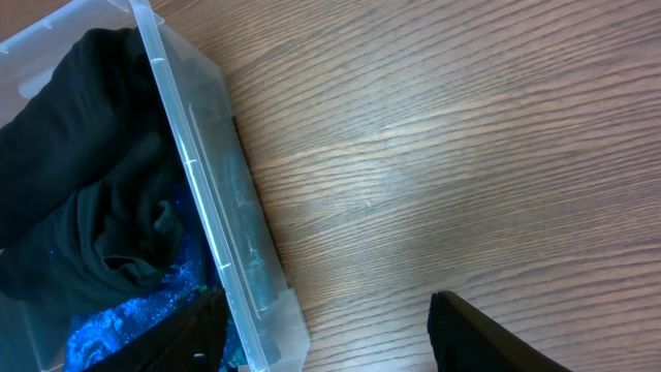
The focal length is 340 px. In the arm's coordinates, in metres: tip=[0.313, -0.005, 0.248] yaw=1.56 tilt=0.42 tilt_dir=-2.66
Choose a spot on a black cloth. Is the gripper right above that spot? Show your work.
Black cloth: pixel (90, 165)
Where the gripper would land: (381, 203)
Gap right in the picture ≈ -0.219 m
Gap up in the picture ≈ 0.039 m
Picture right, in the arm's axes = (cos(yaw), sin(yaw)) = (cos(1.56), sin(1.56)) = (0.011, 1.000)
Picture up, in the arm's axes = (-sin(yaw), cos(yaw)) = (-1.000, 0.011)
Move = gap right × picture right + gap up × picture up = -0.219 × (0.011, 1.000) + 0.039 × (-1.000, 0.011) = (-0.041, -0.219) m
Goal = tip + move = (0.313, -0.005) + (-0.041, -0.219) = (0.272, -0.224) m
Length of the move = √((-0.041)² + (-0.219)²) = 0.223 m
Lined up (within 0.02 m)? 0.223 ≥ 0.02, so no
